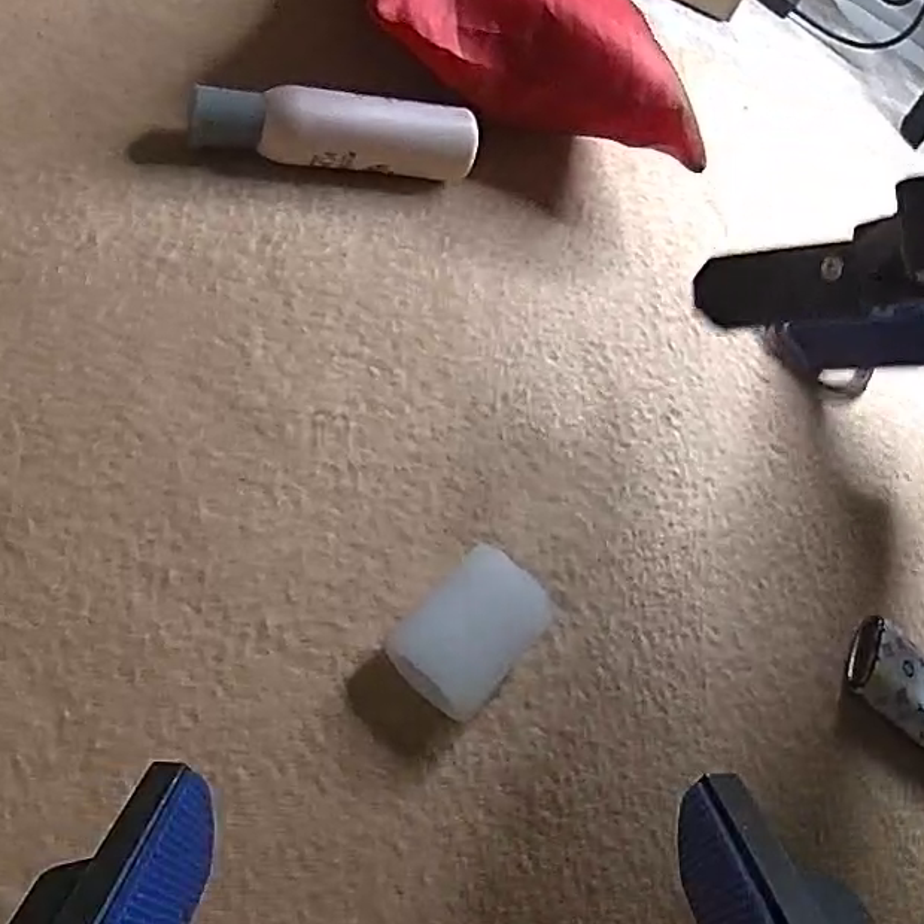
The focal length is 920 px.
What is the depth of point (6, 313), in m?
0.168
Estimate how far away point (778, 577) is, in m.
0.220
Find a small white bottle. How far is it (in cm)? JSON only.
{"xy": [288, 122], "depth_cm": 19.8}
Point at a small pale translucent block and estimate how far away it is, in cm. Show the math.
Location: (479, 622)
Edges: (415, 689), (530, 574)
Size in the image = √((530 − 415)² + (689 − 574)²) = 163 px
Actual size ≈ 3.1 cm
Depth = focal length × actual size ÷ size in the image = 920 × 3.1 ÷ 163 = 17.5 cm
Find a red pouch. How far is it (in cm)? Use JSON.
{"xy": [528, 23], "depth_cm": 21.0}
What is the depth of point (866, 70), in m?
0.412
